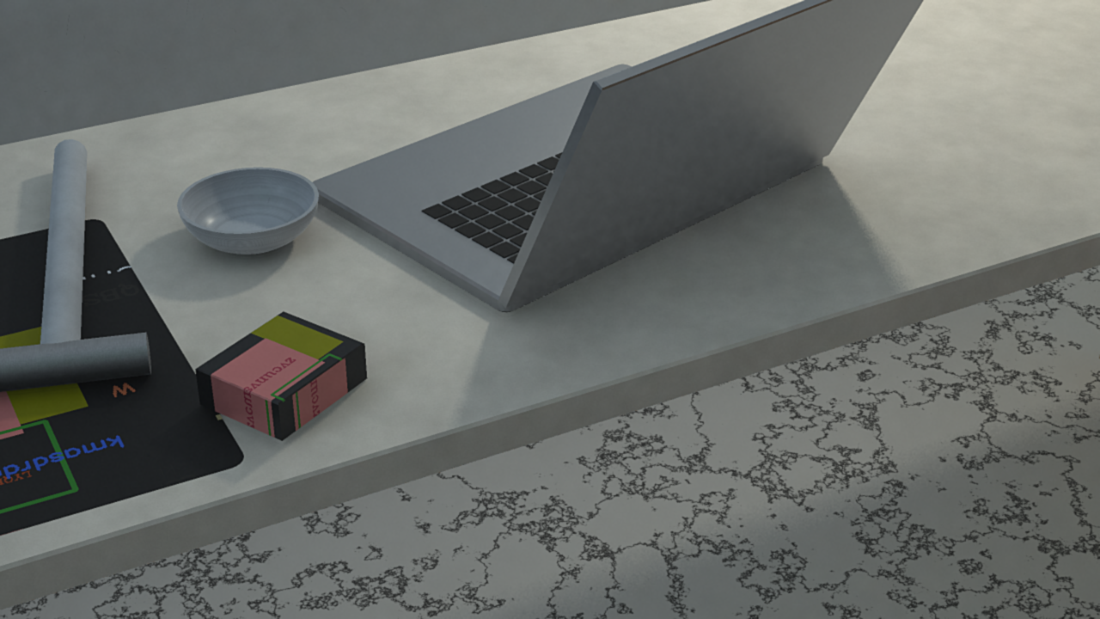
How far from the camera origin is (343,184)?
1.25 metres

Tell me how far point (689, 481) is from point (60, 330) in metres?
1.06

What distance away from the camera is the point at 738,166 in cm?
119.5

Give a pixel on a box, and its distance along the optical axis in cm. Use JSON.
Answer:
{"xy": [282, 375], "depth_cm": 100.7}

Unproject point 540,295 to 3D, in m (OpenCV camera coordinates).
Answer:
(-0.006, -0.010, 1.133)

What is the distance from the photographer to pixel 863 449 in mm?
2031

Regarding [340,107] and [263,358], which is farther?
[340,107]

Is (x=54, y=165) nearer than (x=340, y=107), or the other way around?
(x=54, y=165)

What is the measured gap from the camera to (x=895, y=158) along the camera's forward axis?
4.320 feet

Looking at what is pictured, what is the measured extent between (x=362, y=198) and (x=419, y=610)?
26.96 inches

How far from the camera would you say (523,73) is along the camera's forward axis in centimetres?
145.5

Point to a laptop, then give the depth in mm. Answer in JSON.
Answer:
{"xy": [623, 152], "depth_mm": 1044}

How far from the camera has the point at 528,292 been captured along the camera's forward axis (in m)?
1.12

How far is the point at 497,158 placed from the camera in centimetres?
128.9

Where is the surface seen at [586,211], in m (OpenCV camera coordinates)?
(0.024, -0.064, 1.077)

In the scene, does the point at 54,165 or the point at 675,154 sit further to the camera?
the point at 54,165

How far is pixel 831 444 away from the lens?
6.693ft

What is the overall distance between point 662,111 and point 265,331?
285 millimetres

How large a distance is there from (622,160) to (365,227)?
0.24 m
